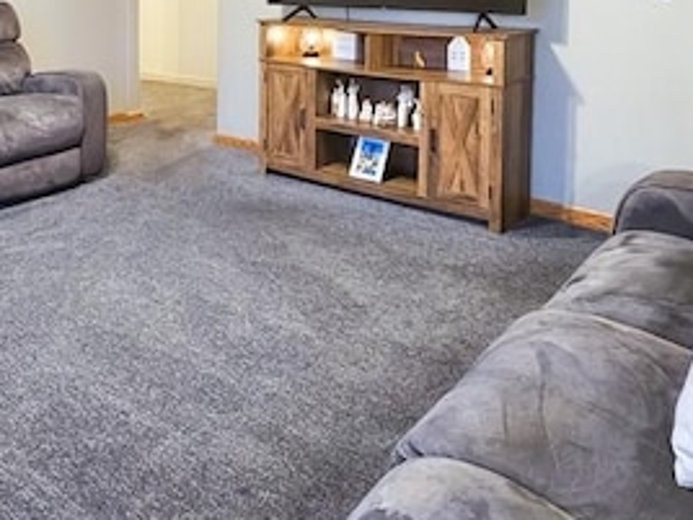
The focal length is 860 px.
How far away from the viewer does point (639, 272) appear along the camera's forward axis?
2.11 meters

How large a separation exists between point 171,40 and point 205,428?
6678 mm

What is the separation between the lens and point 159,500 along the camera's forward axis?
207 centimetres

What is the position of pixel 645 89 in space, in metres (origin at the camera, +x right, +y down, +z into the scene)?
(1.30, -0.78, 4.09)

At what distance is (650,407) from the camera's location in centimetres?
154

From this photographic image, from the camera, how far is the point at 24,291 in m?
3.19

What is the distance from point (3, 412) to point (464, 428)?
1443 millimetres

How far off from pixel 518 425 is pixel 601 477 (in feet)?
0.45

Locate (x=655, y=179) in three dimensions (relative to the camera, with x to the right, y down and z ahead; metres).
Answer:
(0.82, -0.23, 2.53)

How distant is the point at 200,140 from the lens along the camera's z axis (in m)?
5.84

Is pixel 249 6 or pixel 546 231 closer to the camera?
pixel 546 231

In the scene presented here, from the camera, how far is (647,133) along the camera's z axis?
13.6 ft

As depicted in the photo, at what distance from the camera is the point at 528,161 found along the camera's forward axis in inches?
175

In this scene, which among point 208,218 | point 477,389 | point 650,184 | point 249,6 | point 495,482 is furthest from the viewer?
point 249,6

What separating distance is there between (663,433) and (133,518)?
113cm

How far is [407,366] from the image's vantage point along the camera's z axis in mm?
2816

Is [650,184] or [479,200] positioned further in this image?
[479,200]

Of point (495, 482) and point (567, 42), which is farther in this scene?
point (567, 42)

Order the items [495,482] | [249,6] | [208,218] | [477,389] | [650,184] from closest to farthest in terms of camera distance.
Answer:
[495,482], [477,389], [650,184], [208,218], [249,6]

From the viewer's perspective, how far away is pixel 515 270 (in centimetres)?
375

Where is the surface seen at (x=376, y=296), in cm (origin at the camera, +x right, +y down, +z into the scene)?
(9, 12, 337)

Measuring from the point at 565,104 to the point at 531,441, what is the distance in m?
3.14

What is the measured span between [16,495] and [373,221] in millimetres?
2559
